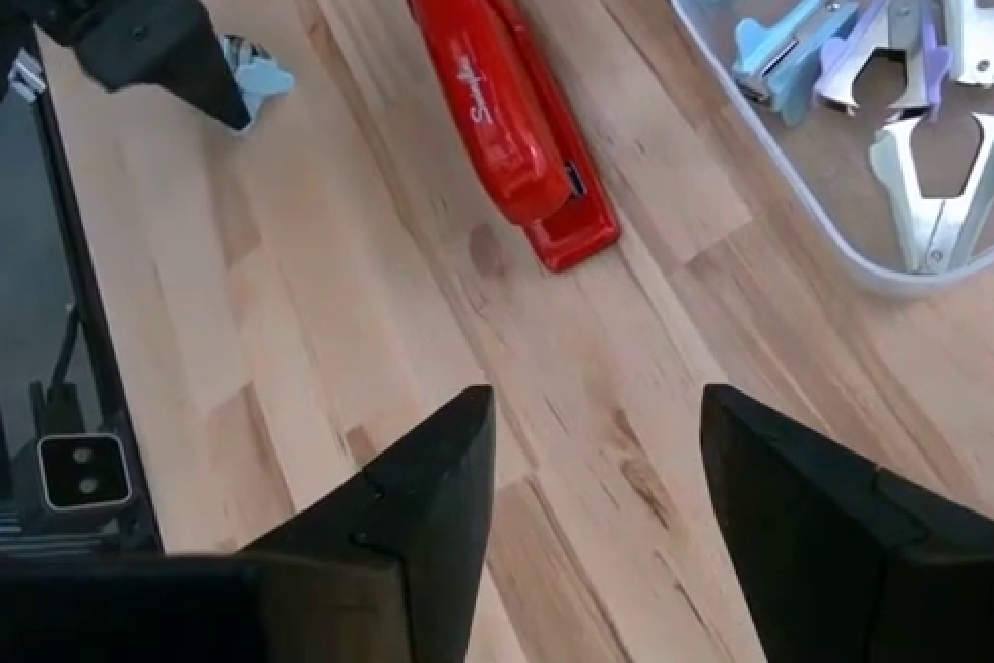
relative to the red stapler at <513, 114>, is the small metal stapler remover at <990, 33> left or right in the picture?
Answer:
right
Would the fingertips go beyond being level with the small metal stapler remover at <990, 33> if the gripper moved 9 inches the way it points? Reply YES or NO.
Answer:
YES.
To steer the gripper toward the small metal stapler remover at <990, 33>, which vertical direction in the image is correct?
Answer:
up
